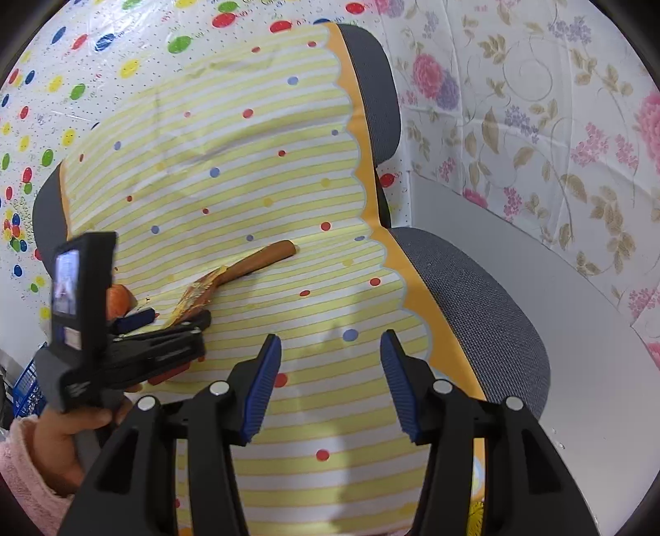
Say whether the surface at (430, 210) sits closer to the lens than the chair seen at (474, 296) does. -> No.
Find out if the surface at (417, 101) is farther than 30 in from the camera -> No.
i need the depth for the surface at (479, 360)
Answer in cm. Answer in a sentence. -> From the lens, the surface at (479, 360) is about 17.2 cm away.
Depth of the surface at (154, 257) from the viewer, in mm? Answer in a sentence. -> From where the picture was taken, the surface at (154, 257) is about 360 mm away.
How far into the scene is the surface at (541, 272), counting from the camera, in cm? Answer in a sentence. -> The distance from the camera to the surface at (541, 272) is 34.8 cm.
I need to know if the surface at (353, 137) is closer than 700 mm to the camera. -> Yes.
